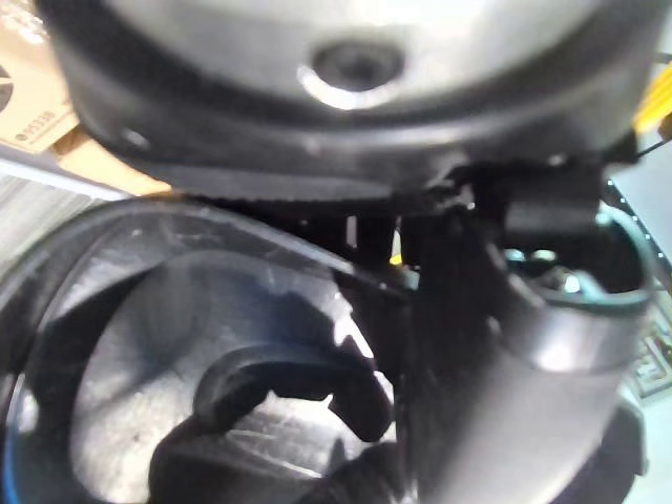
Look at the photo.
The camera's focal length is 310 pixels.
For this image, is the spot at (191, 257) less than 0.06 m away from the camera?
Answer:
Nope
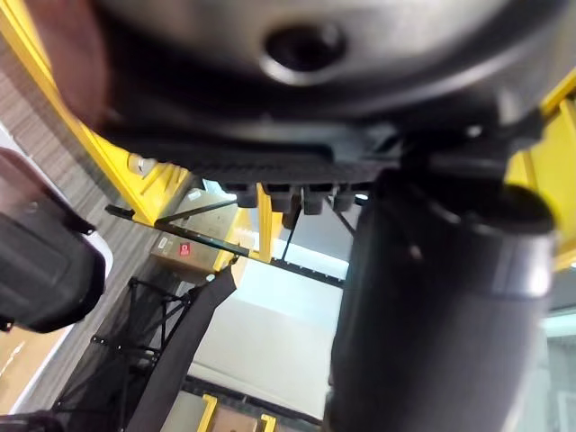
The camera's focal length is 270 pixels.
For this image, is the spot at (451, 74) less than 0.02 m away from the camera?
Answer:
Nope
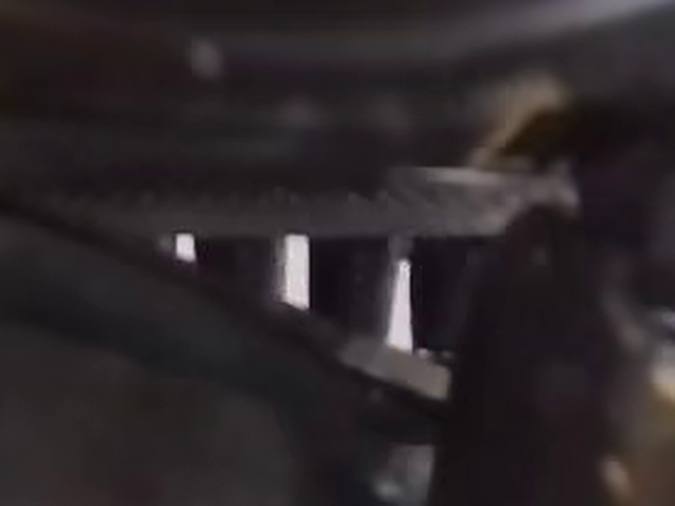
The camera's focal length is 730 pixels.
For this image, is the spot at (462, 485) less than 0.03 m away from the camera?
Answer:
Nope
